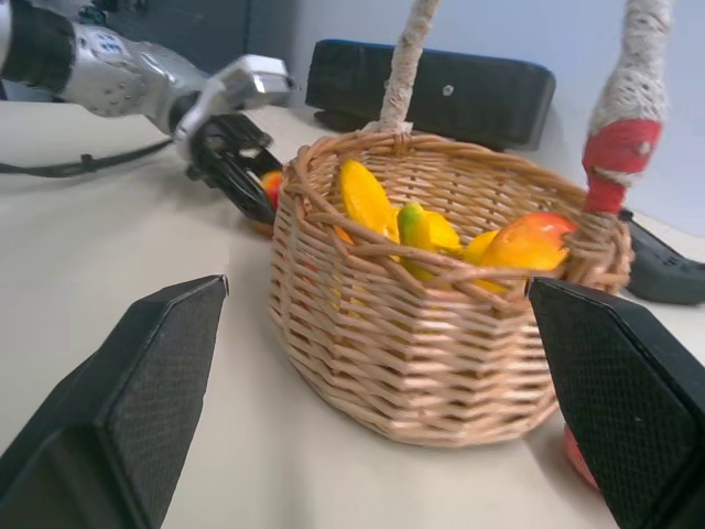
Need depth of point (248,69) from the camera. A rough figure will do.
The depth is 32 cm.
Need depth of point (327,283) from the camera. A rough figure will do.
The depth is 20 cm.
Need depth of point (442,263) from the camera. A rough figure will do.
The depth is 17 cm.
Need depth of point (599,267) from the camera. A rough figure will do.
The depth is 18 cm.
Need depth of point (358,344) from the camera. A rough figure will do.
The depth is 21 cm.
